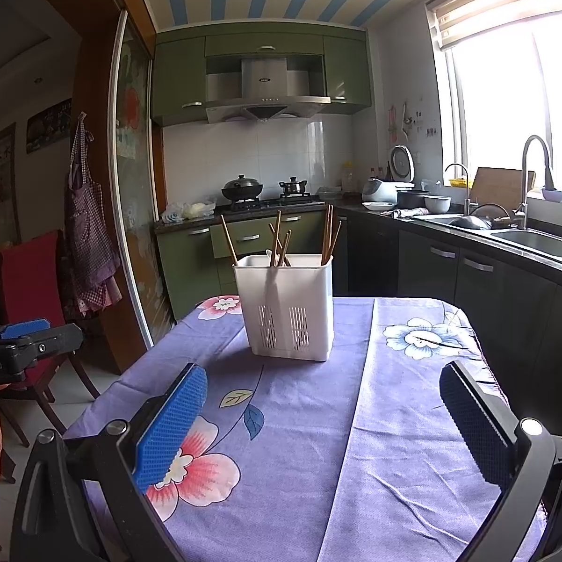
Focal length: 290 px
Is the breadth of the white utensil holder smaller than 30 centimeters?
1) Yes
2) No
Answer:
1)
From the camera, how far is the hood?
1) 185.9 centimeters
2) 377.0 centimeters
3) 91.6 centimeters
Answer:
1)
